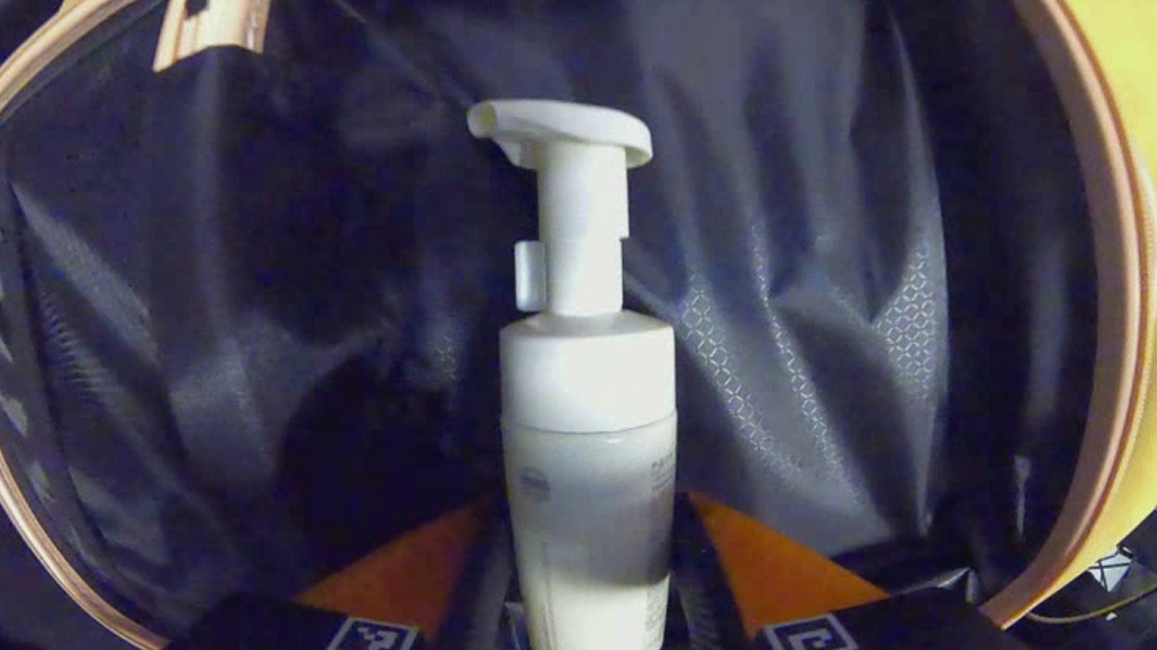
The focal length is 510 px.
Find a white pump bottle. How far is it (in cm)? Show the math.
Position in the image: (585, 355)
Opposite edges: (504, 392), (672, 374)
Size in pixels = sqrt((672 - 504)**2 + (392 - 374)**2) = 169 px
True size ~ 3.6 cm
Depth = focal length * true size / size in pixels = 510 * 3.6 / 169 = 10.9 cm
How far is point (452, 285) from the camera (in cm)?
13.0
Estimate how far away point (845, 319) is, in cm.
14.9
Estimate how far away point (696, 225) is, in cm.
14.0
